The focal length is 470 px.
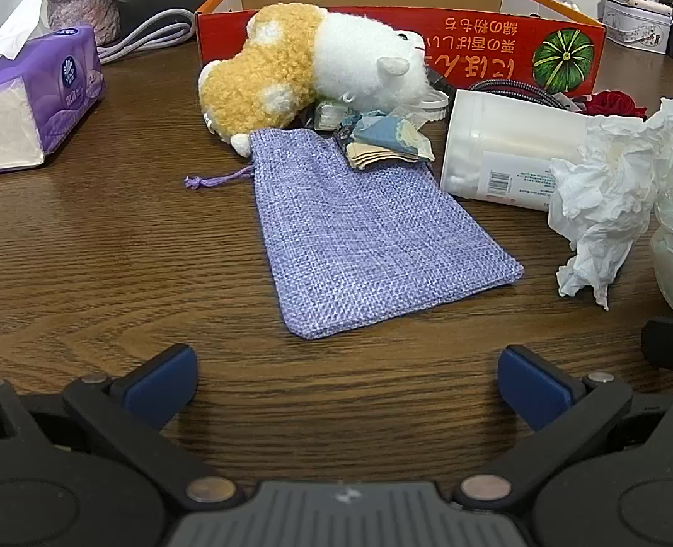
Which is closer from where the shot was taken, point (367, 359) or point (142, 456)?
point (142, 456)

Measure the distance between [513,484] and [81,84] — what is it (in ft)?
1.258

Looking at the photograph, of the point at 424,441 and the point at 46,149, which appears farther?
the point at 46,149

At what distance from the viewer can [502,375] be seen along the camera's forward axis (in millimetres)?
139

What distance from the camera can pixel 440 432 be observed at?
14.2 centimetres

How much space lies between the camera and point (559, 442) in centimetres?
7.1

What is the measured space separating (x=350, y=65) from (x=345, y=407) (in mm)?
186

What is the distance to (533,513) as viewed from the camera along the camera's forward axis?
5.4 centimetres

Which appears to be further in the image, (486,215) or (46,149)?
(46,149)

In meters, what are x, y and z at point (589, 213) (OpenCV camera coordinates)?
(0.102, -0.023, 0.169)

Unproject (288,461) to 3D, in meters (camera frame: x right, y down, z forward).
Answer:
(-0.015, 0.057, 0.135)

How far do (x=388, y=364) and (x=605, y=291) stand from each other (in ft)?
0.324

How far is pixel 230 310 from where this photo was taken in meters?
0.181

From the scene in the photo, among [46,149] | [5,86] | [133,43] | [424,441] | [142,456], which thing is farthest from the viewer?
[133,43]

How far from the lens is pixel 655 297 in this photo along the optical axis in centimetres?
17.9

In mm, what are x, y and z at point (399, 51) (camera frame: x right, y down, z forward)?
(35, -124, 241)

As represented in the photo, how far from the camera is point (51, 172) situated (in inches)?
10.57

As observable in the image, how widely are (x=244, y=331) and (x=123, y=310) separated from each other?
0.054m

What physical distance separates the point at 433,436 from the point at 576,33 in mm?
336

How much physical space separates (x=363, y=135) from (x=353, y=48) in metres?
0.057

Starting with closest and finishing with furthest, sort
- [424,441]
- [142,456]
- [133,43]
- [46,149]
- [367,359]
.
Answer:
[142,456], [424,441], [367,359], [46,149], [133,43]

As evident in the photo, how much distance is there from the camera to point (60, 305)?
181 mm

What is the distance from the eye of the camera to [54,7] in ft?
1.523
